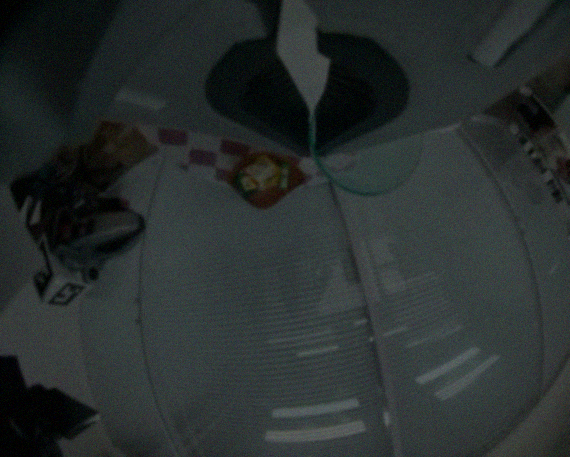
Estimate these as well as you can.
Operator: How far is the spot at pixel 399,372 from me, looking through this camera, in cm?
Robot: 37.8 cm
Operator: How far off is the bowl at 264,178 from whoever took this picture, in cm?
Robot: 53.8 cm
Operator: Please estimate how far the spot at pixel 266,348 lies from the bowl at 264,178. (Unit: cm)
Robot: 61.2 cm
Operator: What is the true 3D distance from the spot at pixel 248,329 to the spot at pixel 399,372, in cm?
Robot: 59.9 cm
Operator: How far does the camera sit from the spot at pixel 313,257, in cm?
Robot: 62.2 cm
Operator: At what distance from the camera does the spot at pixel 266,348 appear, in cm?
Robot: 52.7 cm
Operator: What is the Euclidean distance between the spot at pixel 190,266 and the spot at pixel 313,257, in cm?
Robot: 55.7 cm
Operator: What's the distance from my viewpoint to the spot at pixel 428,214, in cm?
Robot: 57.2 cm
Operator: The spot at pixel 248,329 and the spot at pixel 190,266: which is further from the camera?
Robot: the spot at pixel 190,266
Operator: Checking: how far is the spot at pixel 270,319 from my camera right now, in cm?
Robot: 56.5 cm
